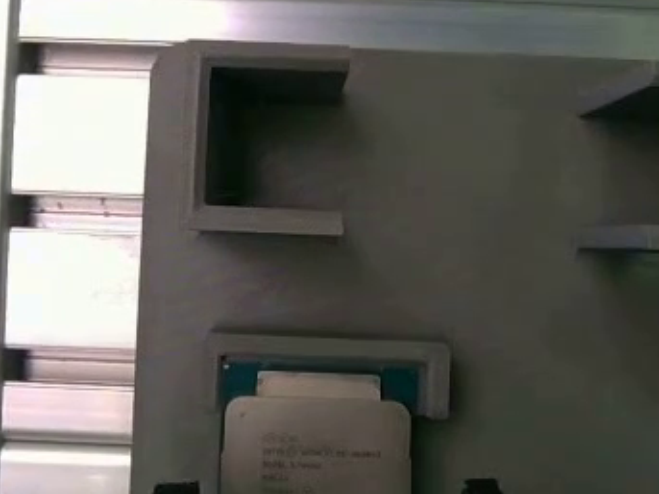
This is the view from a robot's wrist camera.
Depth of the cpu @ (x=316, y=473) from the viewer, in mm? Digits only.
176
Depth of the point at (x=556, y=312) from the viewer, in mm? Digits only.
195
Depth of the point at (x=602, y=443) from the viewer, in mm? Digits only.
196
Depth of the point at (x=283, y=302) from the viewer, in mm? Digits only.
191
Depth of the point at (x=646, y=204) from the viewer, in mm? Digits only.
195
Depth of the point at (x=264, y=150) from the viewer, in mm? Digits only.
190
